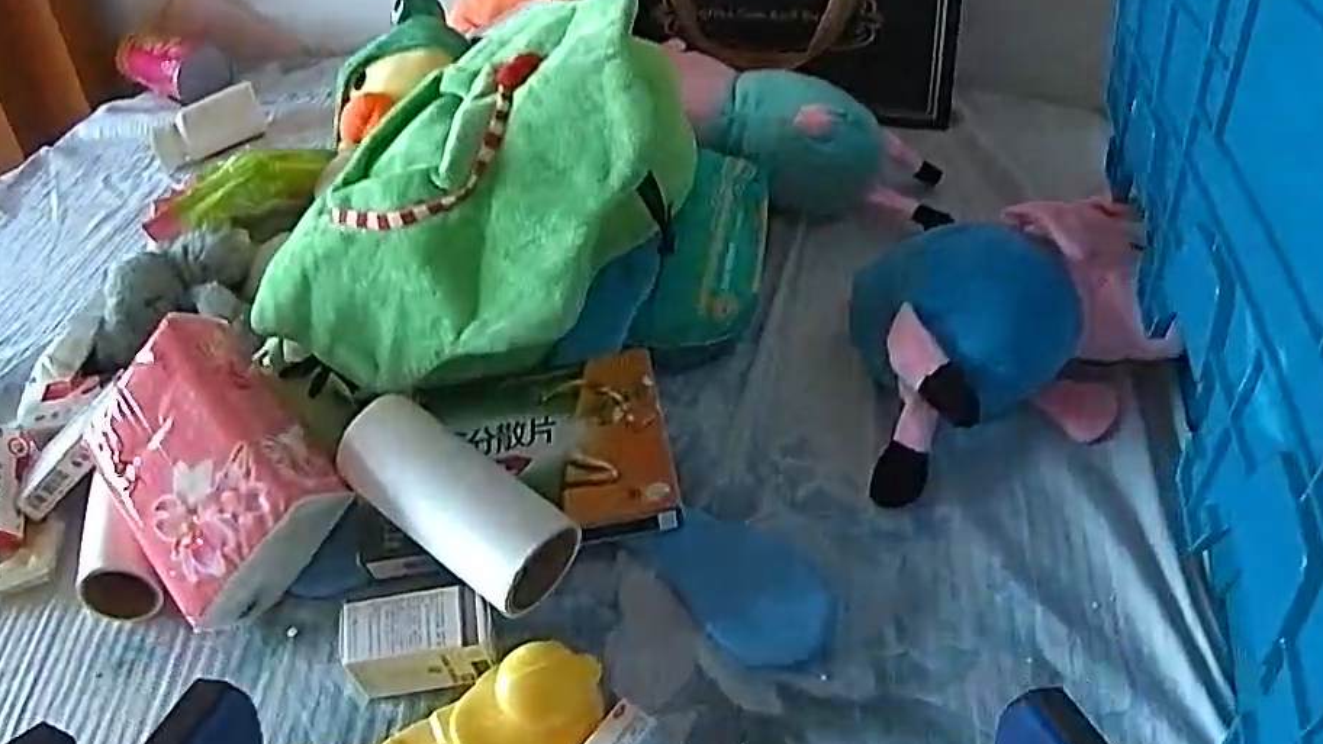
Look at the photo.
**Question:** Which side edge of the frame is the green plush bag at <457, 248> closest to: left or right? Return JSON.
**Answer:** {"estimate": "left"}

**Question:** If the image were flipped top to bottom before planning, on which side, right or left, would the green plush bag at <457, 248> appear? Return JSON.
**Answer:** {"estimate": "left"}

